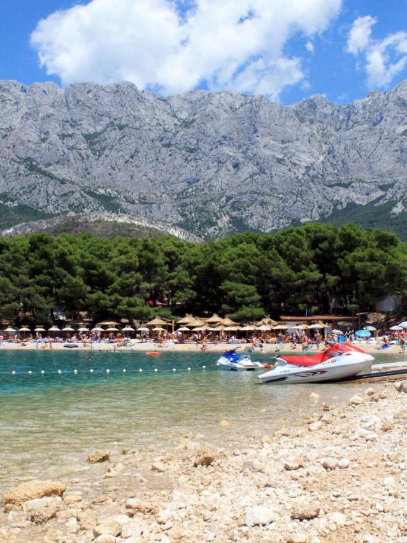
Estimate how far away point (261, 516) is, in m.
6.465
